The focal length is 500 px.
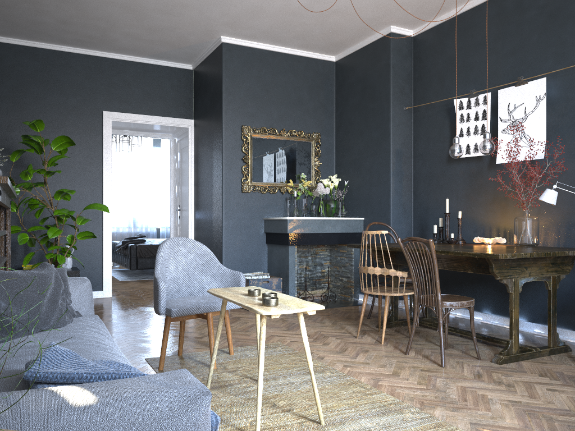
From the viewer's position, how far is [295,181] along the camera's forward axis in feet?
19.7

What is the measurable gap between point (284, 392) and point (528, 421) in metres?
1.18

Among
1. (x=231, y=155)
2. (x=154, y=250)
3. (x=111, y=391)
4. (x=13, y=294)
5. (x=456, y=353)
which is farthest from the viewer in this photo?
(x=154, y=250)

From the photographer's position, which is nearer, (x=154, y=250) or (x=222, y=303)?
(x=222, y=303)

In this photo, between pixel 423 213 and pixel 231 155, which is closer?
pixel 423 213

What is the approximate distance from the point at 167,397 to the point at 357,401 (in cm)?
179

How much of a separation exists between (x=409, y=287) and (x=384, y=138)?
1779 millimetres

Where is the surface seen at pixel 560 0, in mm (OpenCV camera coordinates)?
(2154, -1761, 3926)

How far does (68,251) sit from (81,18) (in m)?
2.39

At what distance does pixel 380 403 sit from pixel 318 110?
434cm

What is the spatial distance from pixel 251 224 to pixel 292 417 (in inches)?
142

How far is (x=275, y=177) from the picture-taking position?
5887 mm

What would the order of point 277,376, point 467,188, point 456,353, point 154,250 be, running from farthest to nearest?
point 154,250, point 467,188, point 456,353, point 277,376

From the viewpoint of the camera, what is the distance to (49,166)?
15.9ft

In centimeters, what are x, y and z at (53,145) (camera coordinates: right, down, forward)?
(-226, -76, 481)

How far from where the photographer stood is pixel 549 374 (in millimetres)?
2990

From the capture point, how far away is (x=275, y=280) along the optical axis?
5257 mm

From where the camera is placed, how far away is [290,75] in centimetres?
600

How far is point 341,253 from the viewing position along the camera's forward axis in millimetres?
5962

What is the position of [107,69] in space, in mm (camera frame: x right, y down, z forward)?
(-2213, -1897, 6123)

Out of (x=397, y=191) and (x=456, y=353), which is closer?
(x=456, y=353)

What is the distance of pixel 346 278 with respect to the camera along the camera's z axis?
5.86 meters

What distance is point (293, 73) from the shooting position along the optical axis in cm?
602
